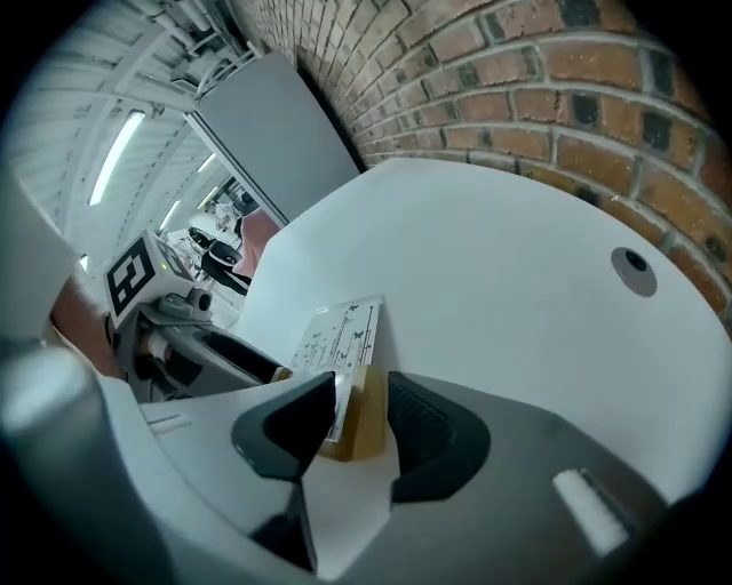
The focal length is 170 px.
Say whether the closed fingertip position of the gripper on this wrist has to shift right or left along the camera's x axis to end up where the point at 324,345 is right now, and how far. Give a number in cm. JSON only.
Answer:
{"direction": "left", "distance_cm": 3.3}

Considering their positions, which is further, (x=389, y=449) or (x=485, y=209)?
(x=485, y=209)

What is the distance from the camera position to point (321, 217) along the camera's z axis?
0.468m

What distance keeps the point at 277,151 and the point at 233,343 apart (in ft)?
3.096

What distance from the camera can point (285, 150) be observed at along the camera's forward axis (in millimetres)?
676

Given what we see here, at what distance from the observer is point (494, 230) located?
0.539 feet

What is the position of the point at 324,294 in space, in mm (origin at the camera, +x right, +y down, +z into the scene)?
(-57, 7, 242)

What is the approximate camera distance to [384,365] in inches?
5.51

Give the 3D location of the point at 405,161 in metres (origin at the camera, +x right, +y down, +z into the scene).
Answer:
(0.131, -0.406, 0.467)

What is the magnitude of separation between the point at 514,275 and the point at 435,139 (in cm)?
41.1

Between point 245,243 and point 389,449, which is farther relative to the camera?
point 245,243

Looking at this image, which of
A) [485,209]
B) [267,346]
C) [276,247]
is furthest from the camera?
[276,247]

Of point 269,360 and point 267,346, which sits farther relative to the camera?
point 267,346

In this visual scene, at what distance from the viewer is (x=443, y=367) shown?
0.117m

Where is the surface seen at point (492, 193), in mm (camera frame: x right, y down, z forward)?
(189, -141, 201)

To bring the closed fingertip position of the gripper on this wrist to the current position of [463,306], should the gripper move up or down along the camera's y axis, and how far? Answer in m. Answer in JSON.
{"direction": "up", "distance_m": 0.038}

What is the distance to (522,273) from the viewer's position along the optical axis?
123mm

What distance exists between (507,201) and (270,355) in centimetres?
39.1

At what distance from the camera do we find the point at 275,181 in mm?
751

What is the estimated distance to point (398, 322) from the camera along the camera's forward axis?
15.9cm

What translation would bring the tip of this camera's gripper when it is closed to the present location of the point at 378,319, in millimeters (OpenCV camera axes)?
(20, -24, 58)

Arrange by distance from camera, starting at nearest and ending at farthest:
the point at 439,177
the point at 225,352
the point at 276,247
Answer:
1. the point at 225,352
2. the point at 439,177
3. the point at 276,247

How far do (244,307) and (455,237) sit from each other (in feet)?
1.511

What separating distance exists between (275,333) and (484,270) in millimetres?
286

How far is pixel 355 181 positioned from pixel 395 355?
2.047 feet

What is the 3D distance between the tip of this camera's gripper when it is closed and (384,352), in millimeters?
48

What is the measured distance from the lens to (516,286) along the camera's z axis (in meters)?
0.121
